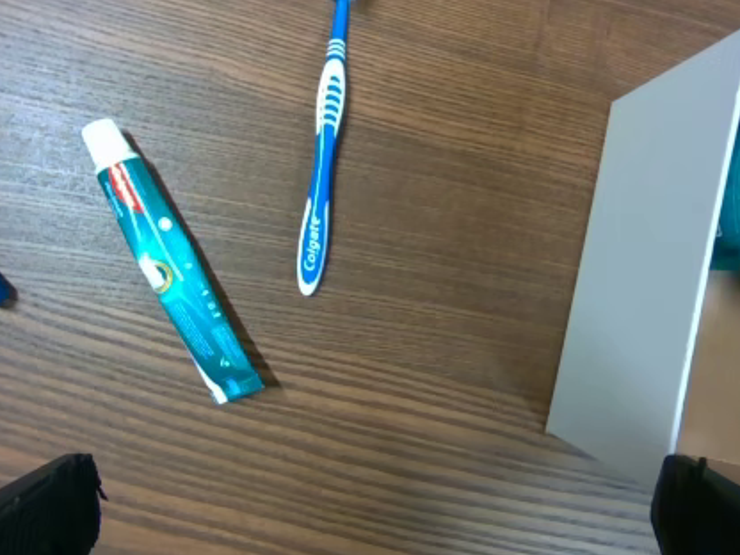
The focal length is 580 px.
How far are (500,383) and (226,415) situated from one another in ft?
0.466

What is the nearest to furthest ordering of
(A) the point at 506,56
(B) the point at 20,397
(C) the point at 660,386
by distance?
(C) the point at 660,386 → (B) the point at 20,397 → (A) the point at 506,56

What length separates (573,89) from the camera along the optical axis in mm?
314

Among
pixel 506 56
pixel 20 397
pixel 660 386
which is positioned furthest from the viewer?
pixel 506 56

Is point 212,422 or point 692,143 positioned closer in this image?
point 692,143

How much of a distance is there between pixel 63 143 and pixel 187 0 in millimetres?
93

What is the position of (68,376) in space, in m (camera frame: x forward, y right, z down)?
(0.278, -0.144, 0.047)

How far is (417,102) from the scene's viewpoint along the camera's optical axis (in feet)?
0.991

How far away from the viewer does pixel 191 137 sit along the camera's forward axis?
0.287 meters

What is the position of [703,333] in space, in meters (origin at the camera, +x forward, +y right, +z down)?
(0.320, 0.188, 0.032)

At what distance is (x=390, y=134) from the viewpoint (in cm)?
30.0

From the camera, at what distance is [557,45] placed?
0.313 metres

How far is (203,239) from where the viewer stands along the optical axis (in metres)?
0.287

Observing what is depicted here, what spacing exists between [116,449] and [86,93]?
17.3 cm

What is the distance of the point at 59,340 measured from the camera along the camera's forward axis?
27.7 cm

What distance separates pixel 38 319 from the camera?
0.276m

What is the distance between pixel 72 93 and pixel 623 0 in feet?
0.970

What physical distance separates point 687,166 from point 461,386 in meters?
0.149

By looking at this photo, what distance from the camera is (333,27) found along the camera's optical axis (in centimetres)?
29.0

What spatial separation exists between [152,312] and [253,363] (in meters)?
0.055

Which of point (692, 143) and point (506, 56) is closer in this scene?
point (692, 143)

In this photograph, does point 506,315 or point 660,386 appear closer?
point 660,386

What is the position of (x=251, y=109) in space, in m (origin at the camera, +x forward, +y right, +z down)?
(0.291, -0.059, -0.084)
